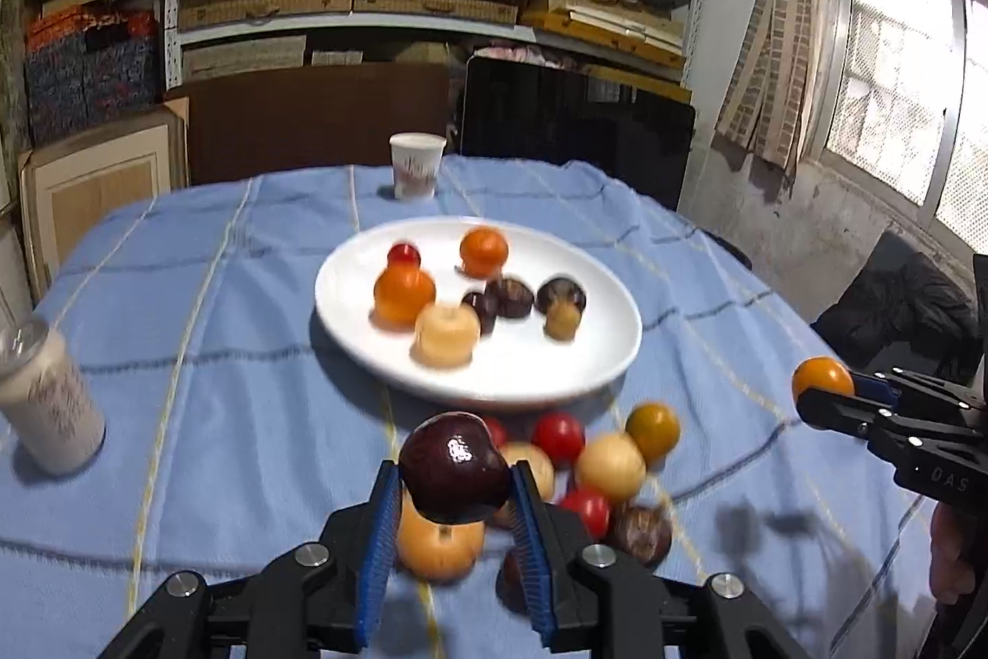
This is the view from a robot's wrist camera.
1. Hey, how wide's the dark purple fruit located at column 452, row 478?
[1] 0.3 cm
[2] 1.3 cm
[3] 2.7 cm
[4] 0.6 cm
3
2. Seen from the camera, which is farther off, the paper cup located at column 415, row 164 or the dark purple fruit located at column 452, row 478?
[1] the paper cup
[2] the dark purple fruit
1
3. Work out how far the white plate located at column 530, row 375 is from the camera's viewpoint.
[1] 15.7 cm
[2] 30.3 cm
2
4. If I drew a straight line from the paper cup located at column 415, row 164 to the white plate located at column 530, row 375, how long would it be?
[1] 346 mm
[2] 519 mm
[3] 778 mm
1
